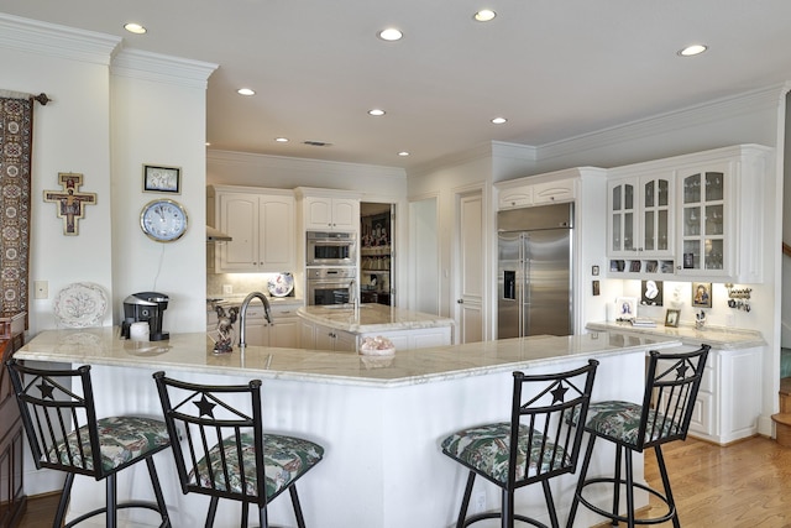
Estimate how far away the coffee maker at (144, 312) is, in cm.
287.3
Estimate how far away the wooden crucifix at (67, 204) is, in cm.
284.0
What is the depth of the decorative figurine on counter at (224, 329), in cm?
239.3
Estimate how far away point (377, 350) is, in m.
2.338
